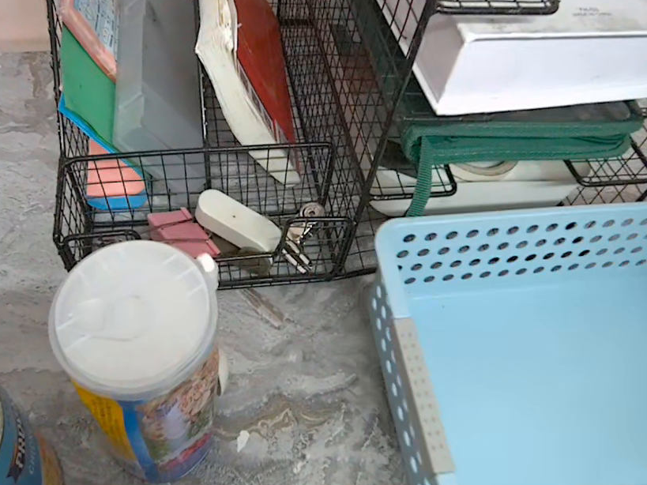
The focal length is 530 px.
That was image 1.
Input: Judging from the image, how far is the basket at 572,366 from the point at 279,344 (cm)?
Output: Roughly 21.2 cm in a straight line.
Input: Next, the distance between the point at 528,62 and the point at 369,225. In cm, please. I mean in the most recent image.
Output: They're about 17.6 cm apart.
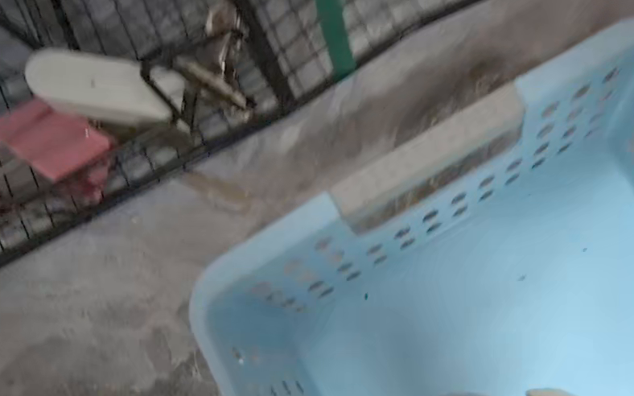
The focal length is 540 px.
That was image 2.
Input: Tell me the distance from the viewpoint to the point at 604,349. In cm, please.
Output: 23.9 cm or so.
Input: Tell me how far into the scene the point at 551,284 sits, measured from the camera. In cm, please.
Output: The depth is 25.5 cm.
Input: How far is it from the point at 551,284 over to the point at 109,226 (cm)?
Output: I get 23.1 cm.
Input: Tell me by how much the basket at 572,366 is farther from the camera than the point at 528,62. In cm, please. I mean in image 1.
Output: About 11.5 cm.
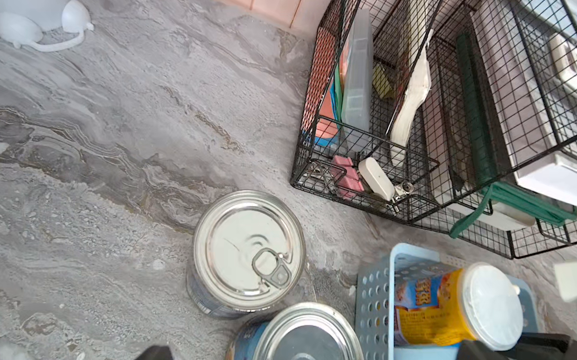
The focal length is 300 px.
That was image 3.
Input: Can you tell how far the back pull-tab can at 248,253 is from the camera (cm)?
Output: Somewhere near 22.9 cm.
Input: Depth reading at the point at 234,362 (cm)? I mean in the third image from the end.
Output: I'd estimate 35.2 cm.
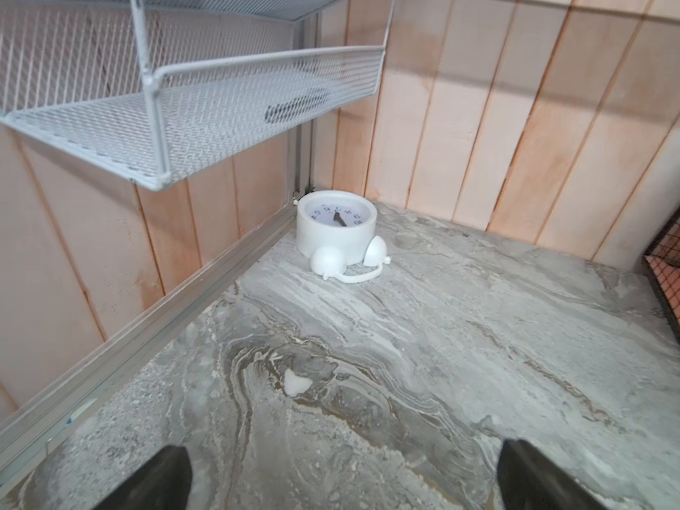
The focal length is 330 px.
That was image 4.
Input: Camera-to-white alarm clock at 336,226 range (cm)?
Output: The depth is 32.6 cm.
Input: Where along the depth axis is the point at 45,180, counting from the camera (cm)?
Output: 22.5 cm, roughly.
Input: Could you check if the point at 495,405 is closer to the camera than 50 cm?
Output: yes
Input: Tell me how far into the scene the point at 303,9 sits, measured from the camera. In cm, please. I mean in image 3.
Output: Its depth is about 50.0 cm.
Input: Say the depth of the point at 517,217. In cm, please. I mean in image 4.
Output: Roughly 44.4 cm.
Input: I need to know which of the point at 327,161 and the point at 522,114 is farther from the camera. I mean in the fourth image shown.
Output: That's the point at 327,161.
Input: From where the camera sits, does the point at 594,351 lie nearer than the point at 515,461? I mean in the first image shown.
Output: no
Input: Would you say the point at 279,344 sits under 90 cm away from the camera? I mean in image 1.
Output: yes
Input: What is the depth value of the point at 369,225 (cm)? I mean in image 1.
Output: Estimated at 42.3 cm.
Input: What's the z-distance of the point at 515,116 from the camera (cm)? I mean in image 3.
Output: Around 30.7 cm.
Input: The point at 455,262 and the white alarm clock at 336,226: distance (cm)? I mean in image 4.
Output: I'd say 14.4 cm.
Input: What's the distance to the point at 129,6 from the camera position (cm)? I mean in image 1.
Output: The depth is 40.6 cm.
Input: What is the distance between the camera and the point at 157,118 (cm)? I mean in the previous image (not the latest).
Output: It's 36.4 cm away.
